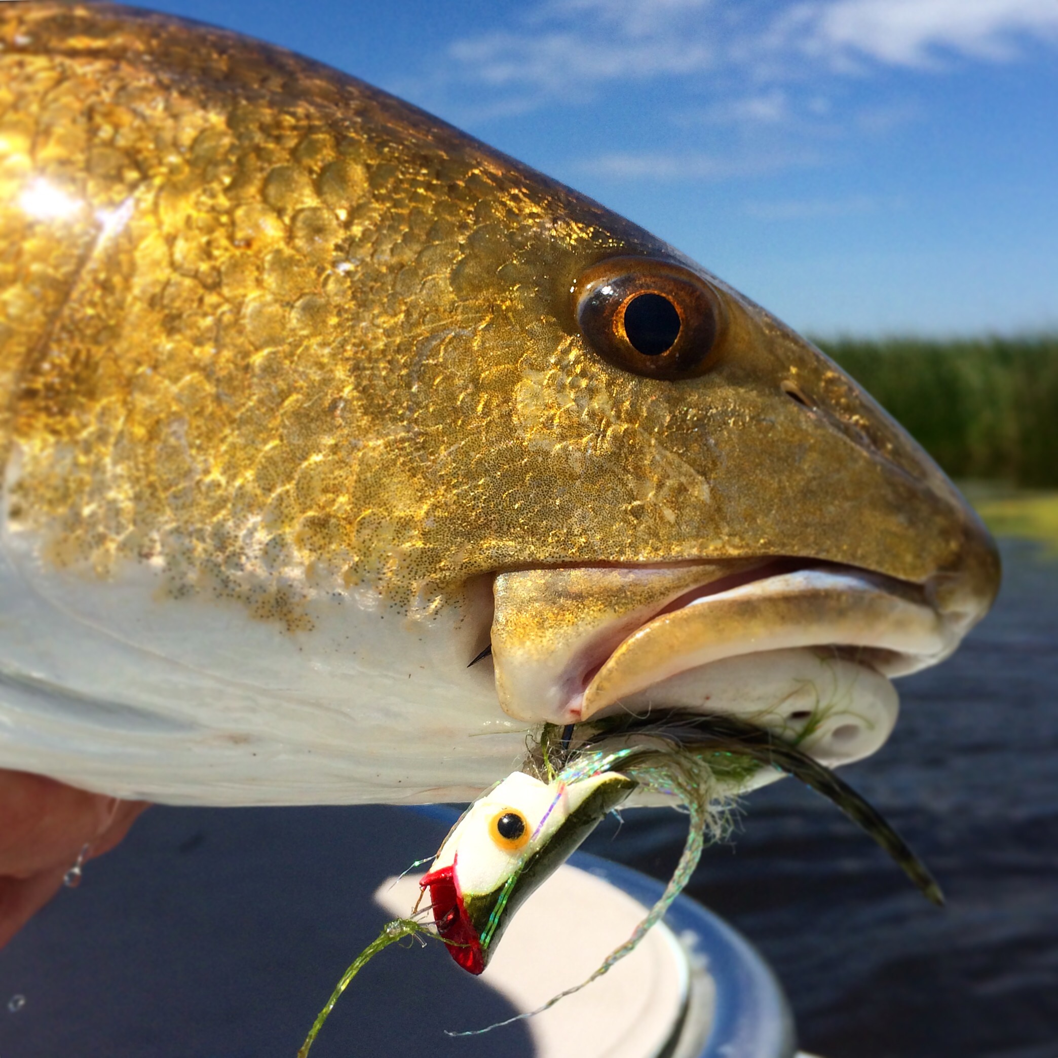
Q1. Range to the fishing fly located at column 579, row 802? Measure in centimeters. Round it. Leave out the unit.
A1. 21

